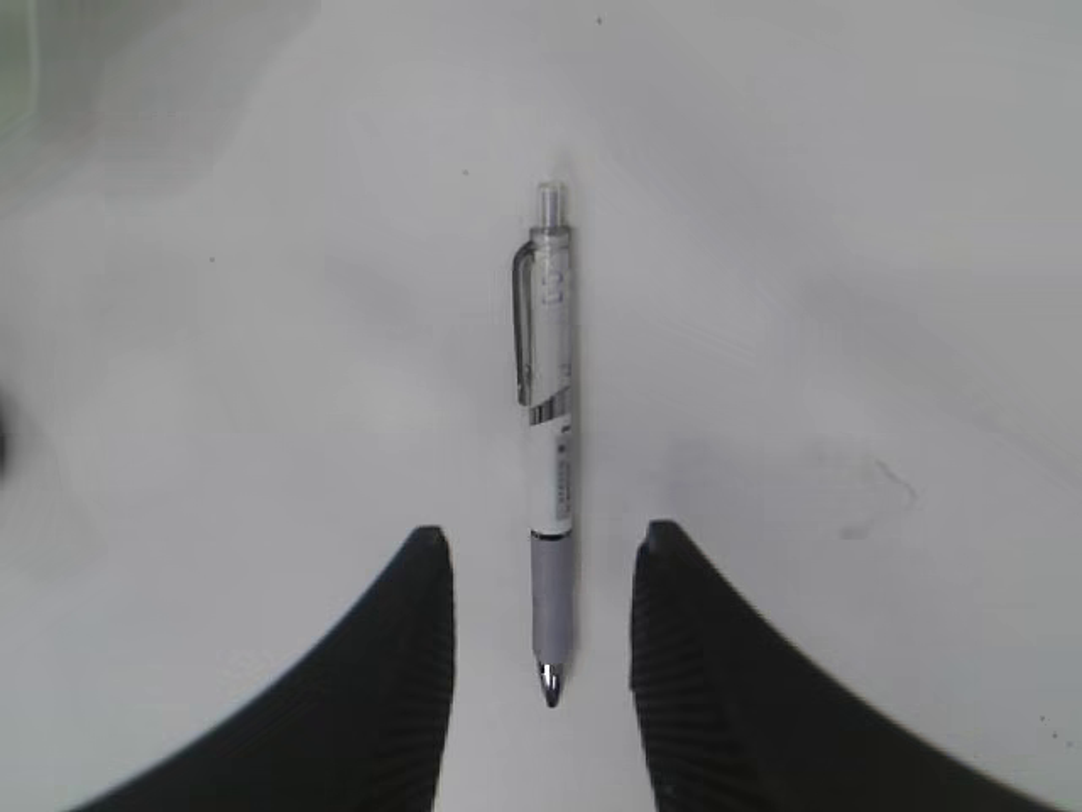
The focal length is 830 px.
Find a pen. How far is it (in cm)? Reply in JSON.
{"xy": [543, 261], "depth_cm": 21.1}
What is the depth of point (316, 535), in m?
0.253
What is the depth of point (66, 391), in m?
0.256
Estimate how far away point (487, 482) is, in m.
0.238
